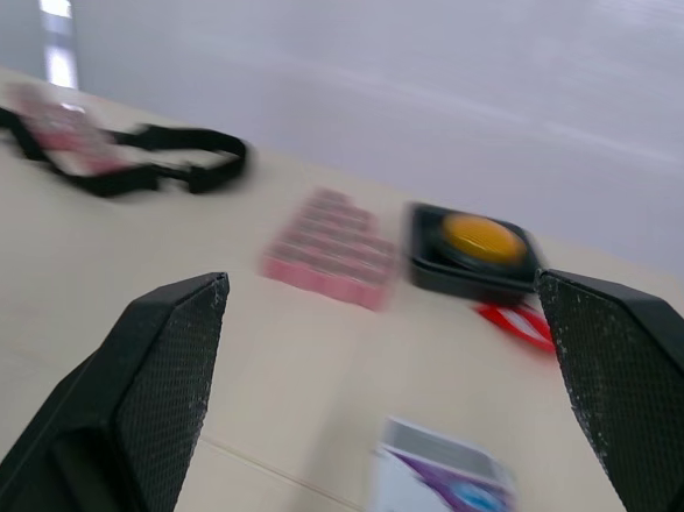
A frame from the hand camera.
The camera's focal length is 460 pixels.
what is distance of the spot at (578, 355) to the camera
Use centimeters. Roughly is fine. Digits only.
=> 9
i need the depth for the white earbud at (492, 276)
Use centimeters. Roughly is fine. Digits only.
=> Not found
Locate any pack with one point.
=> (444, 491)
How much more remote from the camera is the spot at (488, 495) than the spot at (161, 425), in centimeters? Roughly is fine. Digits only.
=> 16
